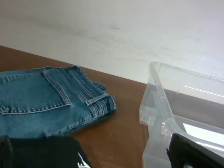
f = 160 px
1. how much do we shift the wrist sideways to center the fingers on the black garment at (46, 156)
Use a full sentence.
Lining my fingers up with the black garment at (46, 156) takes a sideways move of 6.8 cm left.
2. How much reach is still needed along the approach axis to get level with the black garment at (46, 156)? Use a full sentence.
The remaining forward travel before the fingers are even with the black garment at (46, 156) is 10.0 cm.
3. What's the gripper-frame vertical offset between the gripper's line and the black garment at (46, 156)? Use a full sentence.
In the end effector frame, the vertical misalignment between the approach axis and the black garment at (46, 156) is 13.0 cm down.
